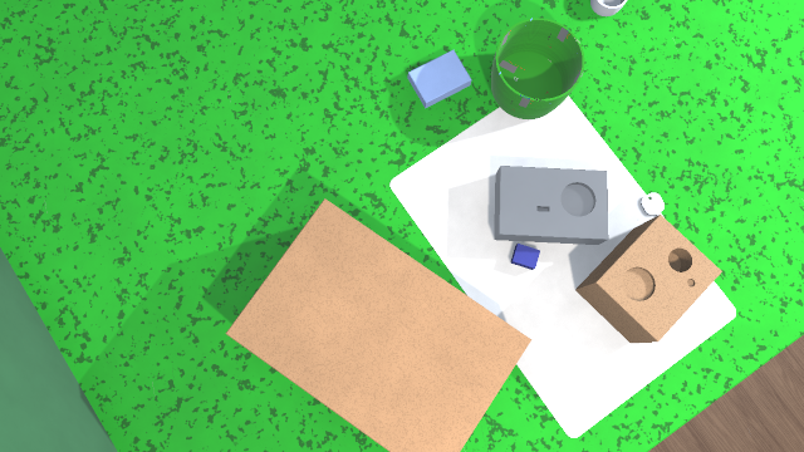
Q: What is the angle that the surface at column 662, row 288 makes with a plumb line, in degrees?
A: 90°
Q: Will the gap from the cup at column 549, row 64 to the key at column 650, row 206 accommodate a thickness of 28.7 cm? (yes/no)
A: no
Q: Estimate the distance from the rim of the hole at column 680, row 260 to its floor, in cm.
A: 2.7 cm
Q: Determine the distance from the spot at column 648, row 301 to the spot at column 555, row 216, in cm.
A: 12.8 cm
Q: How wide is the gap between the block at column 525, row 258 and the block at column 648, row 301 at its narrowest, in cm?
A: 5.1 cm
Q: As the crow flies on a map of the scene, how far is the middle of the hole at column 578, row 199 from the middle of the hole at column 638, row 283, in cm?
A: 10.5 cm
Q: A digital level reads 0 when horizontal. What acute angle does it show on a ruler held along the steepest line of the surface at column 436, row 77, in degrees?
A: 0°
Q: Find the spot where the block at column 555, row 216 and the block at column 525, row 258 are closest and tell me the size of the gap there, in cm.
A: 0.5 cm
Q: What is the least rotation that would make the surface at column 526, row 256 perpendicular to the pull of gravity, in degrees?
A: 1°
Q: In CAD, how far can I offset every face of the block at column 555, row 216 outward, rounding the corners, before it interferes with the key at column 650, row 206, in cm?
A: 4.9 cm
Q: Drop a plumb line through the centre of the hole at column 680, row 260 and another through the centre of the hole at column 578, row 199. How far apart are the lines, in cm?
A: 11.3 cm
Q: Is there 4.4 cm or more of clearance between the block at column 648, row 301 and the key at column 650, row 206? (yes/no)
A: no
